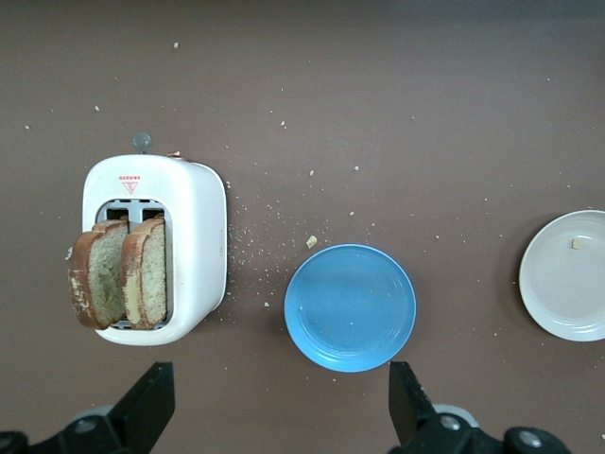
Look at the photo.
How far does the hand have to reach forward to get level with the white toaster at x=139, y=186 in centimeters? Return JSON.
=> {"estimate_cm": 24.8}
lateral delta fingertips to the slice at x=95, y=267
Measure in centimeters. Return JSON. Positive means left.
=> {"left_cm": 19.4}
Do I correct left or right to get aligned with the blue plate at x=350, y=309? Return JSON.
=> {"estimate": "right"}
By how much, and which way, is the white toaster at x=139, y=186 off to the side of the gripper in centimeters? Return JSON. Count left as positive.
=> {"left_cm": 17.4}
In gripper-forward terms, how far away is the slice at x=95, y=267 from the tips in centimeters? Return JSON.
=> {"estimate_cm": 19.1}
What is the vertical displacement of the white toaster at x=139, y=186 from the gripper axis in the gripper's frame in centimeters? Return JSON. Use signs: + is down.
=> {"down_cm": -9.0}
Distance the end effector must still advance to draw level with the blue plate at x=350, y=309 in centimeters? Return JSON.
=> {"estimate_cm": 39.7}
